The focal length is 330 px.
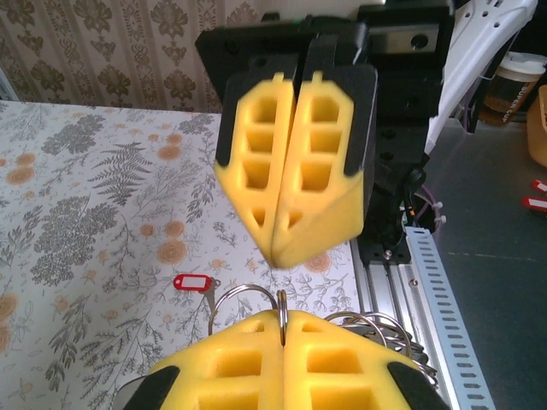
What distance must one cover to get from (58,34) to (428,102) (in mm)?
763

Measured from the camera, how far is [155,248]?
1.528ft

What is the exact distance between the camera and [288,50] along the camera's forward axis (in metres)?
0.130

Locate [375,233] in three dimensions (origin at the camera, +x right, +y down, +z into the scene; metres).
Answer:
(0.149, 0.042, 0.499)

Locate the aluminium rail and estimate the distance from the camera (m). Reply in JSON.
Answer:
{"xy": [427, 290], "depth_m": 0.450}

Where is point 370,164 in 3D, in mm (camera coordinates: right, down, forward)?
(34, -15, 121)

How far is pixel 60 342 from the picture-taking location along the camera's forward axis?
374mm

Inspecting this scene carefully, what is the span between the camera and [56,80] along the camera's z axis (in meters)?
0.719

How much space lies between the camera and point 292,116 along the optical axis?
11.8 centimetres

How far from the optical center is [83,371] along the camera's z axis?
0.356 m

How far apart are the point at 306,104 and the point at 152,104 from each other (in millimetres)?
735

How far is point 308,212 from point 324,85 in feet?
0.144

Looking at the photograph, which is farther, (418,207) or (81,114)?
(81,114)

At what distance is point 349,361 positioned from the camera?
71mm

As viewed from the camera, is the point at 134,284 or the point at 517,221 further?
the point at 517,221

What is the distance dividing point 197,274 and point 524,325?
0.429m

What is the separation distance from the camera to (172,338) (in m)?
0.385

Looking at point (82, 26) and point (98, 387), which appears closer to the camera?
point (98, 387)
